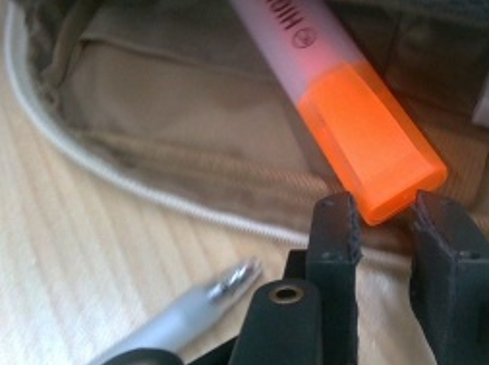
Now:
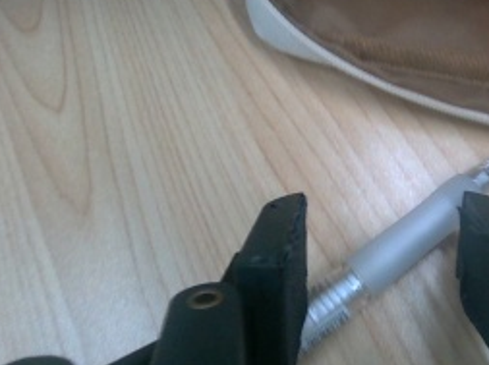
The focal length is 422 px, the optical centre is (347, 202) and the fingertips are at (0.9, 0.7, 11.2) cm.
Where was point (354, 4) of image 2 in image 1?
[138, 98]
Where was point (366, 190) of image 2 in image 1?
[123, 296]
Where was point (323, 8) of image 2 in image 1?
[107, 102]
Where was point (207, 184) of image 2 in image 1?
out of view
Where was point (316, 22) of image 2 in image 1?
[95, 117]
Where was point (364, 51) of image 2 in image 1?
[133, 151]
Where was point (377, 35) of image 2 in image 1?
[153, 132]
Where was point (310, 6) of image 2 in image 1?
[92, 100]
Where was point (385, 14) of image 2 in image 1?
[165, 109]
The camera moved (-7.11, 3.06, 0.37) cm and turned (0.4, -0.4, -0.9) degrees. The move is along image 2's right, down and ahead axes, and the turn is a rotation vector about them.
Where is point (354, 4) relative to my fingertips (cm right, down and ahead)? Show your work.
Match in image 1: (138, 98)
Lens distortion: small
Without the rotation = (138, 98) rotated by (-0.4, 0.4, 0.9) degrees = (144, 98)
Parallax in x = 144 - 354 = -210 px
Pixels from centre = 144 - 347 = -203 px
Depth = (focal length * move right - pixels from centre * move ahead) / parallax = (422 * (-7.11) - (-203) * 0.37) / (-210) = (-3000.42 - (-75.11)) / (-210) = -2925.31 / (-210) = 13.9 cm
Right of the camera = (x - centre x) * depth / focal length = (354 - 347) * 13.9 / 422 = 0.2 cm
Down from the camera = (y - centre y) * depth / focal length = (4 - 202) * 13.9 / 422 = -6.5 cm
From the fingertips = (right, down, depth) - fingertips = (0.2, -6.5, 13.9) - (0.9, 0.7, 11.2) = (-0.7, -7.2, 2.7) cm
Between the fingers? no
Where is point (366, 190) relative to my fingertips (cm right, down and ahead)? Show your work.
Match in image 1: (123, 296)
Lens distortion: small
Without the rotation = (123, 296) rotated by (-0.4, 0.4, 0.9) degrees = (125, 295)
Parallax in x = 125 - 366 = -241 px
Pixels from centre = 125 - 347 = -222 px
Depth = (focal length * move right - pixels from centre * move ahead) / parallax = (422 * (-7.11) - (-222) * 0.37) / (-241) = (-3000.42 - (-82.14)) / (-241) = -2918.28 / (-241) = 12.1 cm
Right of the camera = (x - centre x) * depth / focal length = (366 - 347) * 12.1 / 422 = 0.5 cm
Down from the camera = (y - centre y) * depth / focal length = (190 - 202) * 12.1 / 422 = -0.3 cm
From the fingertips = (right, down, depth) - fingertips = (0.5, -0.3, 12.1) - (0.9, 0.7, 11.2) = (-0.4, -1.0, 0.9) cm
Between the fingers? maybe
